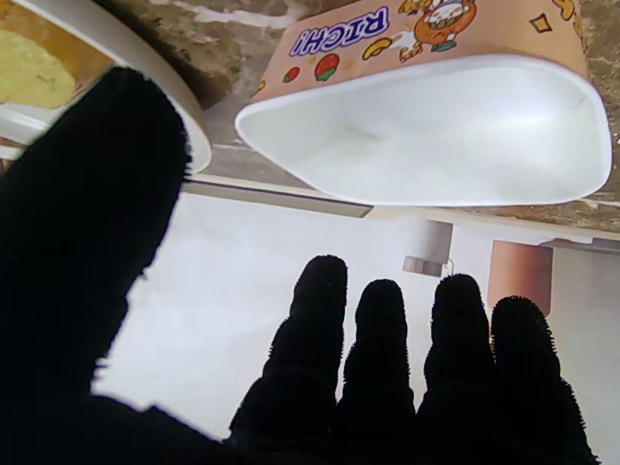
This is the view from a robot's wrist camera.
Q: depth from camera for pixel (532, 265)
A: approximately 49.1 centimetres
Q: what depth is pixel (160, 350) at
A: approximately 56.4 centimetres
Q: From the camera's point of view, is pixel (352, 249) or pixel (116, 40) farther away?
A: pixel (352, 249)
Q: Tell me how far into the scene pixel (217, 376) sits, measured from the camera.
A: approximately 53.9 centimetres
